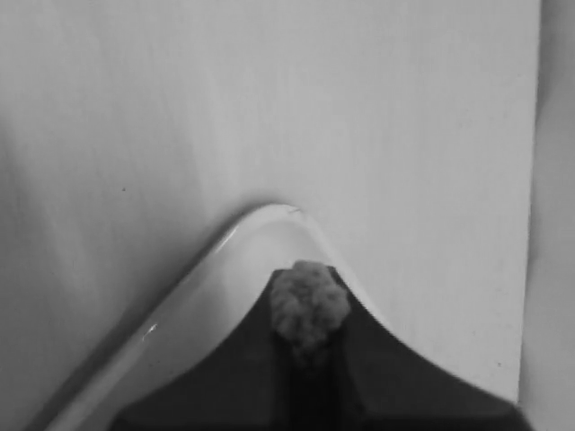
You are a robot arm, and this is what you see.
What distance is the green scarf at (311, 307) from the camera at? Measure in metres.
0.094 m

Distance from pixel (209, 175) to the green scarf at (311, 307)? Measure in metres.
0.089 m

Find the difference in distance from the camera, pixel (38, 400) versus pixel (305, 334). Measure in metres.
0.056 m

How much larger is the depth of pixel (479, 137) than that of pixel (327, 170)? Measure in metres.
0.085 m

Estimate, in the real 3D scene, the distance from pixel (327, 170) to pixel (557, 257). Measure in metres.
0.265 m

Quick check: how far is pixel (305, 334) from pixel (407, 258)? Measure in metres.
0.194 m

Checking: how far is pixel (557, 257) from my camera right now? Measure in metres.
0.368 m

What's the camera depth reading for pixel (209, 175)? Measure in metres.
0.170 m

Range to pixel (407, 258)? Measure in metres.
0.270 m

